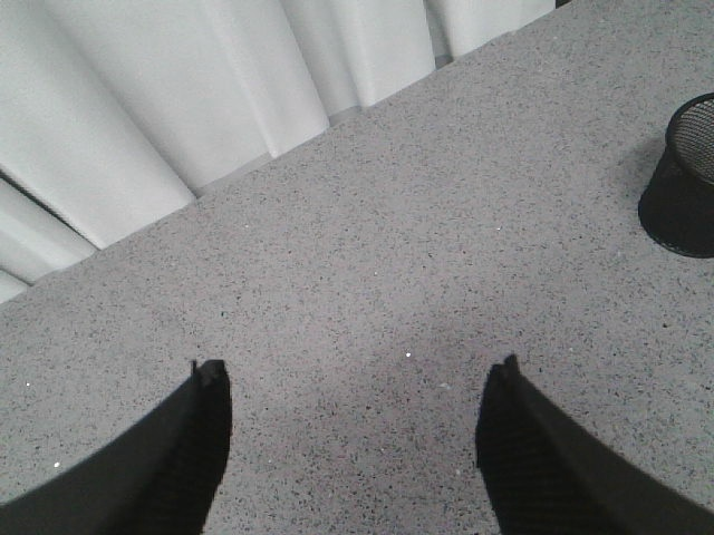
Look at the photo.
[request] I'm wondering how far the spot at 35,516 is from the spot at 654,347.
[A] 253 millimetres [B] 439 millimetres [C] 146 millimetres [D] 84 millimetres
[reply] B
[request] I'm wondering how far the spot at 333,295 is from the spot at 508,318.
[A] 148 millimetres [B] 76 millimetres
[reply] A
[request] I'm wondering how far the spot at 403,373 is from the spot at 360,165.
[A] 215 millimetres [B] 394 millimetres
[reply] A
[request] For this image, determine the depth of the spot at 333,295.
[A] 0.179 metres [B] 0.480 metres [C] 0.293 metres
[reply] B
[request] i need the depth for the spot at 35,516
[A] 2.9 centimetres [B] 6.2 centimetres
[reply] B
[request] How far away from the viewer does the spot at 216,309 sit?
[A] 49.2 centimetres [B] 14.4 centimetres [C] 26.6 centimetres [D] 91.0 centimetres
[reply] A
